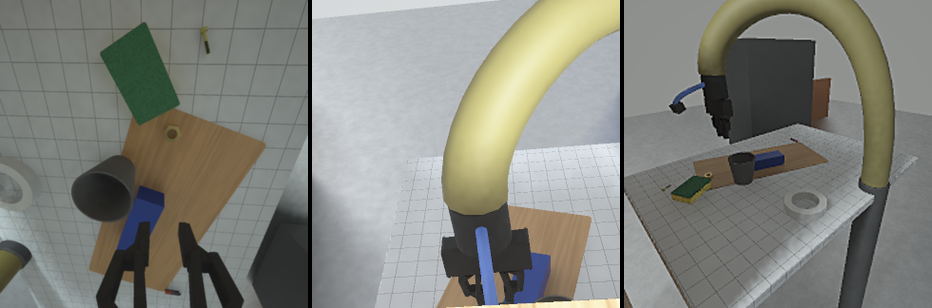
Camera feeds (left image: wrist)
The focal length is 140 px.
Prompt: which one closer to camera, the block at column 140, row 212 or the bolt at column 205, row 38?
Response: The bolt.

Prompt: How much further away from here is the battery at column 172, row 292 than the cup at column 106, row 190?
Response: 14.3 cm.

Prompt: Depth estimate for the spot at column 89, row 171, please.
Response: 18.1 cm.

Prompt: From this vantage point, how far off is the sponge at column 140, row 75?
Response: 18.7 cm.

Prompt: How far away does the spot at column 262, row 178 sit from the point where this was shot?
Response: 26.3 cm.

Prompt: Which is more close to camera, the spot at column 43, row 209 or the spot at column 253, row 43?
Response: The spot at column 253, row 43.

